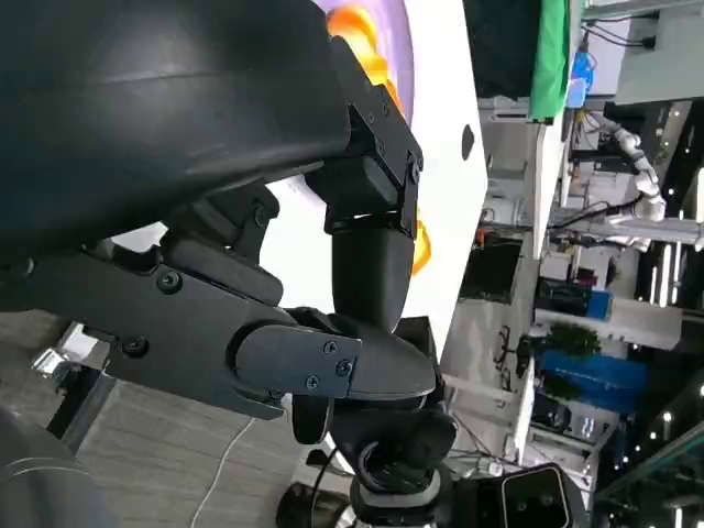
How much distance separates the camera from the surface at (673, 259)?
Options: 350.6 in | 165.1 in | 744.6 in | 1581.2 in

165.1 in

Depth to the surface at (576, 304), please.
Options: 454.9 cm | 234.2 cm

454.9 cm

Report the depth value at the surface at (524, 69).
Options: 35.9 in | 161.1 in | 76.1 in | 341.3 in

35.9 in

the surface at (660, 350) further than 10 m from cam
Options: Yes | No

No

